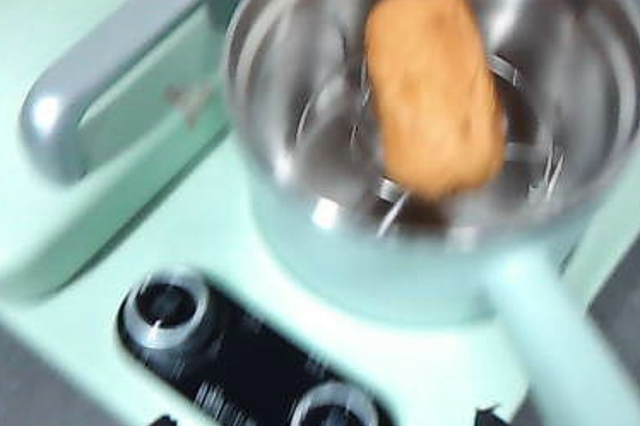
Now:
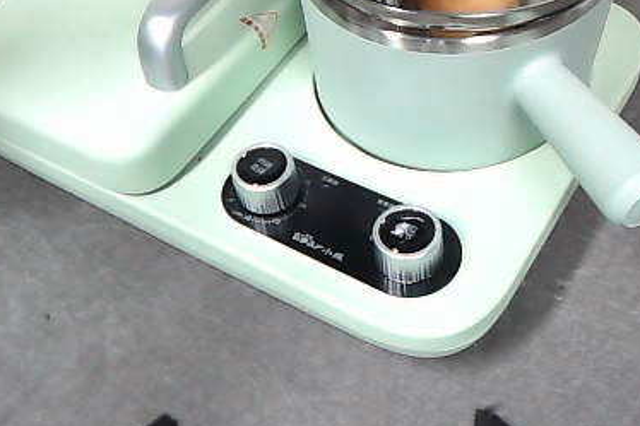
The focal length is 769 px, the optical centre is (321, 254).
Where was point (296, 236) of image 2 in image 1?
[203, 389]
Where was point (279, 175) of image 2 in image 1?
[187, 319]
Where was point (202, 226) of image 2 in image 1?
[89, 356]
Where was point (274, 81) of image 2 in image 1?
[206, 160]
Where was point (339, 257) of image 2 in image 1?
out of view
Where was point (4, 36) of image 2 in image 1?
out of view
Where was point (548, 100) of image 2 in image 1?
[527, 310]
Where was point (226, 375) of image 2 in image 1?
out of view
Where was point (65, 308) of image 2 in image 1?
out of view
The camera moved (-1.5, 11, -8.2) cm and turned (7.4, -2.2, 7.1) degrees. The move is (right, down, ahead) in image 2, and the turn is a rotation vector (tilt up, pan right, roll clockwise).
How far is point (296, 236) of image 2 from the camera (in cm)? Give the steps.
In image 1: (203, 389)
Lens distortion: small
With the camera's turn undone = (203, 389) rotated by (-7.4, 2.2, -7.1) degrees = (254, 506)
Parallax in y = 506 - 236 = 270 px
Pixels from centre = 506 - 254 = 252 px
Depth = (focal length * move down - pixels from centre * move ahead) / parallax = (769 * 11 - 252 * (-8.2)) / 270 = (8459 - (-2066.4)) / 270 = 10525.4 / 270 = 39.0 cm
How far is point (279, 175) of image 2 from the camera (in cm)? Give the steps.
In image 1: (187, 319)
Lens distortion: small
With the camera's turn undone = (187, 319) rotated by (-7.4, 2.2, -7.1) degrees = (230, 434)
Parallax in y = 434 - 175 = 259 px
Pixels from centre = 434 - 254 = 180 px
Depth = (focal length * move down - pixels from centre * move ahead) / parallax = (769 * 11 - 180 * (-8.2)) / 259 = (8459 - (-1476)) / 259 = 9935 / 259 = 38.4 cm
